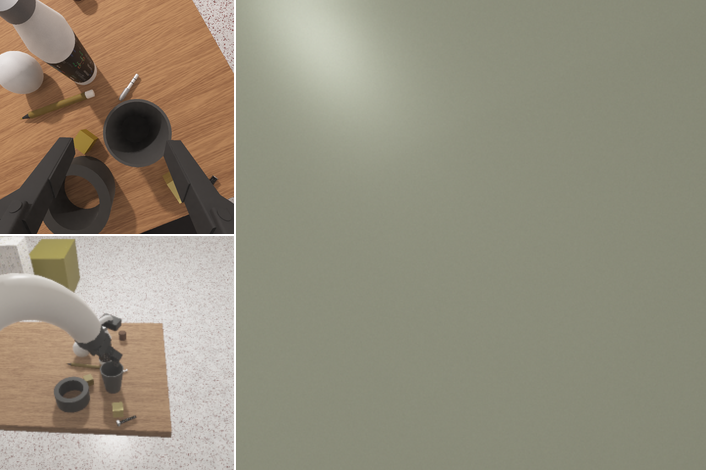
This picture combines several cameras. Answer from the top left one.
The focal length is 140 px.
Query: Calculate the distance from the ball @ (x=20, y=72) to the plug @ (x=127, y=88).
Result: ~16.2 cm
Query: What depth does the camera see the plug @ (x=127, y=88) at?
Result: Somewhere near 23.1 cm.
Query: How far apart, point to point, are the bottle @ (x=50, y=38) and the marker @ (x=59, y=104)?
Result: Approximately 12.9 cm.
